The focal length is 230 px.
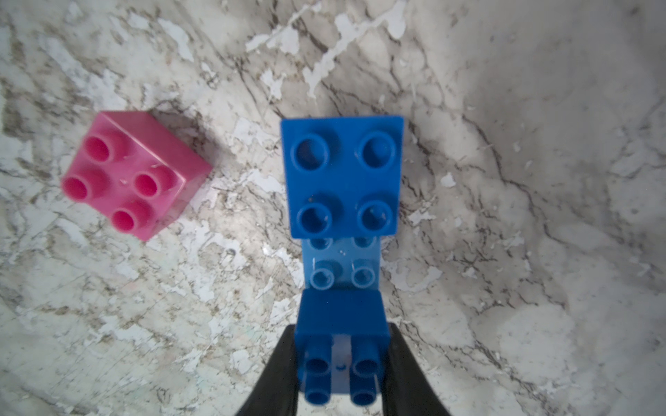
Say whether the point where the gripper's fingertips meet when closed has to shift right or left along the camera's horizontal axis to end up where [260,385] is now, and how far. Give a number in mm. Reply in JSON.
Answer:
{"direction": "left", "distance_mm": 20}

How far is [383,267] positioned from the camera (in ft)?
0.389

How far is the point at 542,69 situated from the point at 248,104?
116mm

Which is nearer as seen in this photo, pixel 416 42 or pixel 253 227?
pixel 416 42

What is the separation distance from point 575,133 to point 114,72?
18.6cm

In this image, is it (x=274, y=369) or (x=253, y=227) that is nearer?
(x=274, y=369)

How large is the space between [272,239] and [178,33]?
0.082 m

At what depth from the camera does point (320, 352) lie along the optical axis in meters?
0.072

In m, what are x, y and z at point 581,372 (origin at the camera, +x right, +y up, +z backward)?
(0.160, -0.100, -0.151)

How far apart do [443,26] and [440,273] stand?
0.331 ft

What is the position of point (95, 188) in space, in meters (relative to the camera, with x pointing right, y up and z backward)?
(-0.080, 0.006, -0.078)

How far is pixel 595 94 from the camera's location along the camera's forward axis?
3.73 inches

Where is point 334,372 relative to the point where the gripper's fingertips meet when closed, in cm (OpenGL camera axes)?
(-0.1, -0.2, 1.6)

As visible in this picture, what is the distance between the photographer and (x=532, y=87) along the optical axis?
9.3 cm

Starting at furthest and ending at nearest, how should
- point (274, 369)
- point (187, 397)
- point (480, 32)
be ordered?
point (187, 397)
point (480, 32)
point (274, 369)

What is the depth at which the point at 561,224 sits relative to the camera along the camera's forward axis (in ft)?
0.374

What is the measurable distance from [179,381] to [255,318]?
6.7cm

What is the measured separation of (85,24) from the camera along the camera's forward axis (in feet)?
0.266

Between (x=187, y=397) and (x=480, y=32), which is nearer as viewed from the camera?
(x=480, y=32)

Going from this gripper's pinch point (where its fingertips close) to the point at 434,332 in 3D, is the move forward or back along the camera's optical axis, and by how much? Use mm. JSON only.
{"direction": "forward", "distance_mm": 39}

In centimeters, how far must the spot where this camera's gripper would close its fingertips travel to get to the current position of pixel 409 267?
4.9

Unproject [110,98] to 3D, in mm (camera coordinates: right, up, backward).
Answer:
(-86, 39, -89)

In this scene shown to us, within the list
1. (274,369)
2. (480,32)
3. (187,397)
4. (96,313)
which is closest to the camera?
(274,369)

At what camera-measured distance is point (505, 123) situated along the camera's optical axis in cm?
9.7

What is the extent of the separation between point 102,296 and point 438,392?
0.661ft

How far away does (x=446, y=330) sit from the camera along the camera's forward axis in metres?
0.134

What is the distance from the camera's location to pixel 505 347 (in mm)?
141
